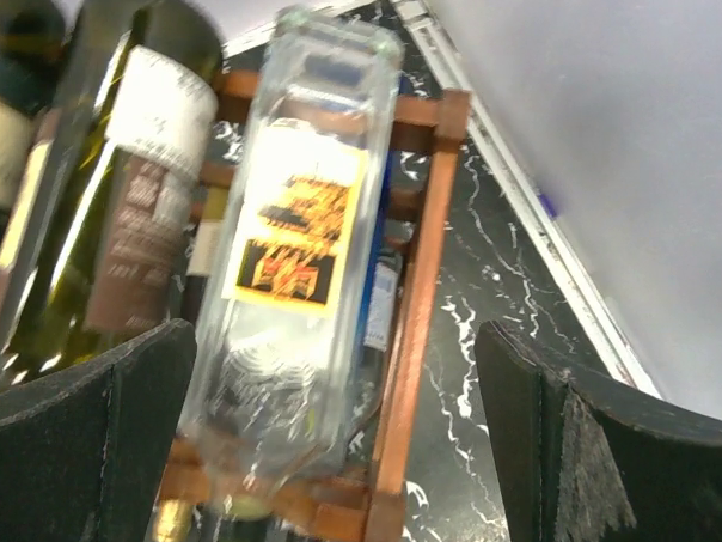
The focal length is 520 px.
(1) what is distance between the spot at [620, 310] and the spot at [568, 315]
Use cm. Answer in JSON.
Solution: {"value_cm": 4.9}
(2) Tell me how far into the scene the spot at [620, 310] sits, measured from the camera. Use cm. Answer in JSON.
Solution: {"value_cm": 50.0}
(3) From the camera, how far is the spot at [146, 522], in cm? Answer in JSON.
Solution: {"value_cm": 11.6}
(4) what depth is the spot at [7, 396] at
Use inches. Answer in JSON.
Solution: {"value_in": 3.5}
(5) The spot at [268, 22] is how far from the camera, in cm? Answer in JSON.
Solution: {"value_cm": 61.2}
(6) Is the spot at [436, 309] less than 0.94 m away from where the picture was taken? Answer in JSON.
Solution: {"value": true}
